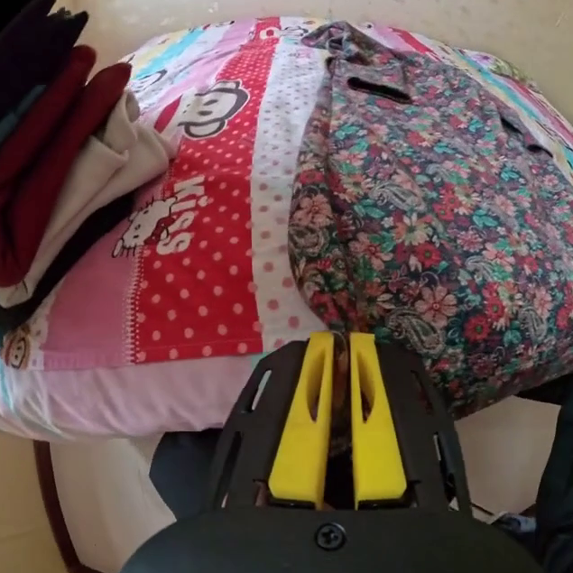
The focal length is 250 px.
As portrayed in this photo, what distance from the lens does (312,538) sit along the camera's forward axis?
0.118 ft

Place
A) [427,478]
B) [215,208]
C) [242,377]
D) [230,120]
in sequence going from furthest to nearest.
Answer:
[230,120]
[215,208]
[242,377]
[427,478]

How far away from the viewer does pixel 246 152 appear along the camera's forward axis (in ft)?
1.057

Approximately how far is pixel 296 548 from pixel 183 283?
22.6 cm

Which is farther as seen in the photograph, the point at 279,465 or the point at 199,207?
the point at 199,207

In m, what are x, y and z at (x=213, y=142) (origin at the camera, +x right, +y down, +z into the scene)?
(-0.113, -0.212, 0.348)

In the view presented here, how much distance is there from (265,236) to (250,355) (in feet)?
0.364

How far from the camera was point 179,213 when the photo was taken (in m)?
0.281

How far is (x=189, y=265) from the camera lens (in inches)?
9.44

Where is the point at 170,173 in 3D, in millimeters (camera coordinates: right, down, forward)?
(-161, -158, 328)

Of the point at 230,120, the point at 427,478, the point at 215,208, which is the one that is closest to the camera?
the point at 427,478

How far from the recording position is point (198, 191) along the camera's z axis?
0.294m

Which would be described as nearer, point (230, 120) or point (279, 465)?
point (279, 465)

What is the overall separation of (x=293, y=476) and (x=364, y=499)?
2.0cm

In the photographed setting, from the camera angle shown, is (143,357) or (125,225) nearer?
(143,357)

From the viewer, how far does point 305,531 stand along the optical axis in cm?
3.7

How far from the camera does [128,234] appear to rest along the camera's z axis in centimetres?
27.8

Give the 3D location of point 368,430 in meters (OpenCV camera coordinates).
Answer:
(0.024, 0.044, 0.066)

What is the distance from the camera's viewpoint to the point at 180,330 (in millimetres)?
215

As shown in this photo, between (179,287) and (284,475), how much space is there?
205 mm

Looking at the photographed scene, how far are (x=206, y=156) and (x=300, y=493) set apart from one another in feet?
1.246

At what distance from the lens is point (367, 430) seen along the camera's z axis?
0.218 ft

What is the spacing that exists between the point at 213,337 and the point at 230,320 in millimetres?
20
